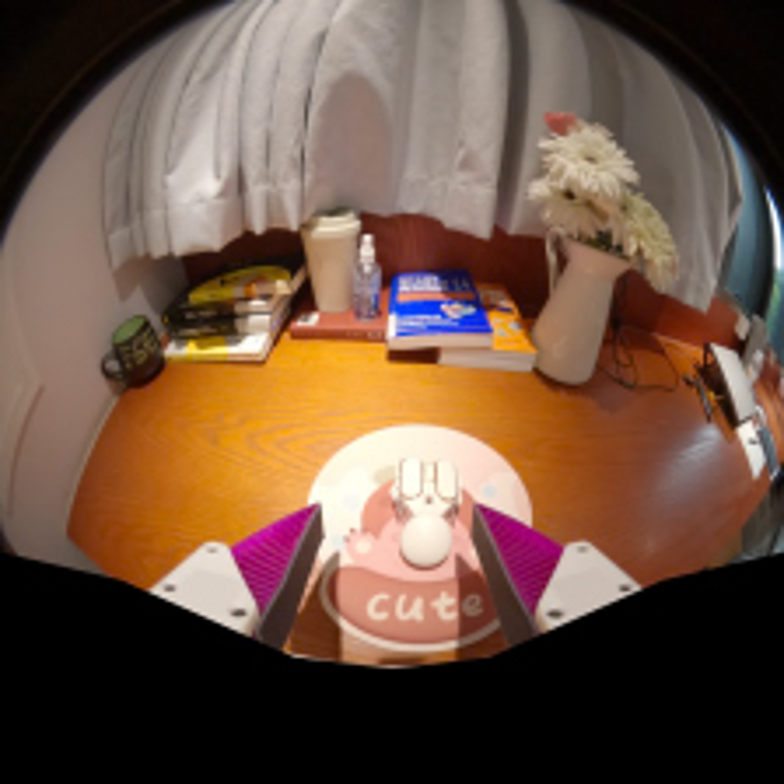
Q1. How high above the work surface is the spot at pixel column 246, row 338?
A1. 1.1 inches

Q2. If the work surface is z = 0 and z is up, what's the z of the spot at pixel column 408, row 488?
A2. 1.3 inches

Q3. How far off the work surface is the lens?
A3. 11.3 inches

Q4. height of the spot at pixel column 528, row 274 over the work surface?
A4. 2.9 inches

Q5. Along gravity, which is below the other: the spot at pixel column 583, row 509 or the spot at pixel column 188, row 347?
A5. the spot at pixel column 583, row 509

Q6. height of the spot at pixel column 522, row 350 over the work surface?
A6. 1.5 inches

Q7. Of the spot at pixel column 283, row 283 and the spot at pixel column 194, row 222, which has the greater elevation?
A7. the spot at pixel column 194, row 222

